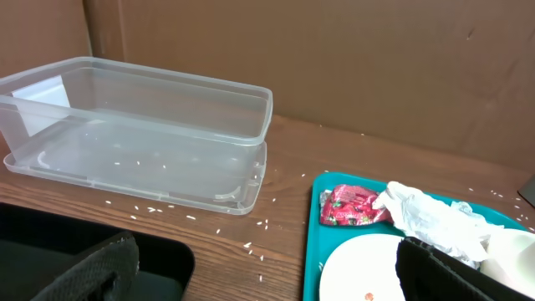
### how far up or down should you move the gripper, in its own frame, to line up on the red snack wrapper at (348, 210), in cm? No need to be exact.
Down 15 centimeters

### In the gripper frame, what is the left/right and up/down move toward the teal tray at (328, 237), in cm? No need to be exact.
Right 7 centimeters, down 16 centimeters

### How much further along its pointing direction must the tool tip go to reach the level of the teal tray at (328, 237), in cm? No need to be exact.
17 centimeters

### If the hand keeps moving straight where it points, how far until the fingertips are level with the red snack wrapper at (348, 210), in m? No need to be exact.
0.20 meters

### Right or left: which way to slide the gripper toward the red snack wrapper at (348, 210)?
Right

